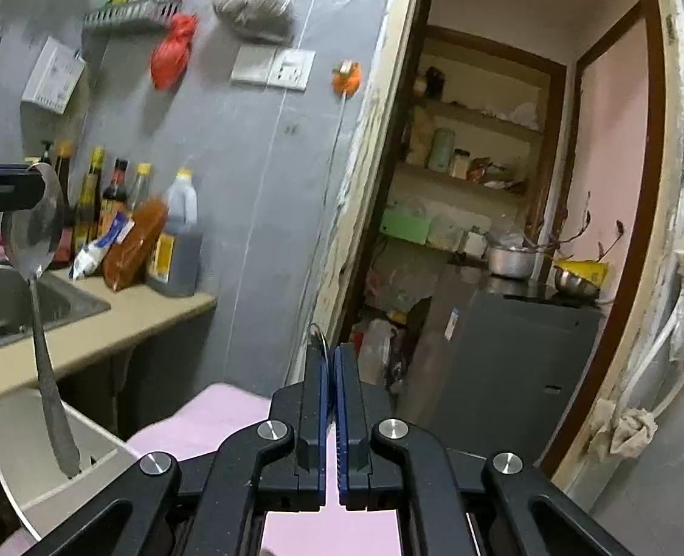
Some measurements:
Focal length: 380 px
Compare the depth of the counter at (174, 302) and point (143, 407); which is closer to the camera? the counter at (174, 302)
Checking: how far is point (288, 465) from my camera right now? roughly 7.2 cm
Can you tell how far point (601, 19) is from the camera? roughly 113.7 cm
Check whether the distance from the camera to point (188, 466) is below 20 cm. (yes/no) yes
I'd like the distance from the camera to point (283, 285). roughly 75.2 cm
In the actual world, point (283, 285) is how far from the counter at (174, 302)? roughly 22.4 cm
